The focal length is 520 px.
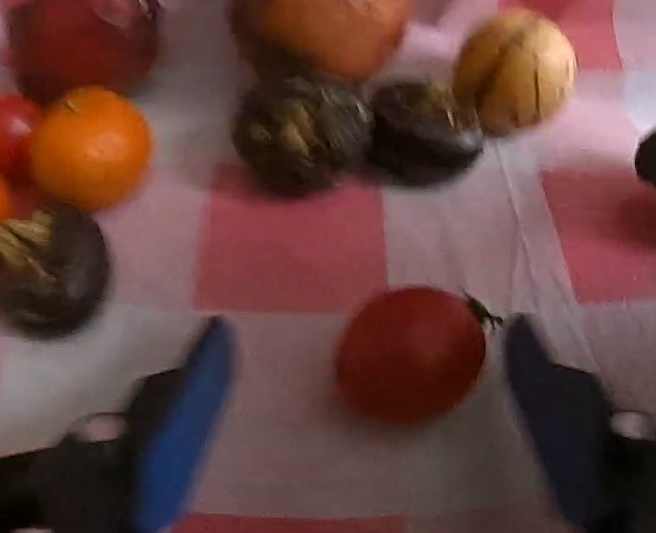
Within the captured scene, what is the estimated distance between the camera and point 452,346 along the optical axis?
0.369 feet

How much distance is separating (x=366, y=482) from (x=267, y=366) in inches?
1.56

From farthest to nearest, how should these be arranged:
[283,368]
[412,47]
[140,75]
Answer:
[412,47]
[140,75]
[283,368]

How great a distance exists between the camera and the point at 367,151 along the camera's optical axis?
161mm

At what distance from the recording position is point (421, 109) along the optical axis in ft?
0.519

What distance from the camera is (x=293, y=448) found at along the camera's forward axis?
12.4 cm

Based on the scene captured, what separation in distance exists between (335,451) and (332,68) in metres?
0.114

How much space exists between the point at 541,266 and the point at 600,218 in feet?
0.113

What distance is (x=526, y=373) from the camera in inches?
4.03

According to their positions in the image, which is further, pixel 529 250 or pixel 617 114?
pixel 617 114

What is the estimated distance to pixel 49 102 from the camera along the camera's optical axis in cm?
16.4

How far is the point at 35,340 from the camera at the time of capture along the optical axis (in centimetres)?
13.7

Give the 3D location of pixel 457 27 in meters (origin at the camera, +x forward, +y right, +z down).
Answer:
(0.204, 0.056, -0.104)

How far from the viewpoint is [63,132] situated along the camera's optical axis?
14.0 cm

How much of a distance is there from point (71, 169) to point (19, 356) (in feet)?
0.191

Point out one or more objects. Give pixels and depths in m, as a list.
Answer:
- tomato (411, 355): 0.111 m

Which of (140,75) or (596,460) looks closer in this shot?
(596,460)

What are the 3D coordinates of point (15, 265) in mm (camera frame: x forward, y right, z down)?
(126, -87, 2)
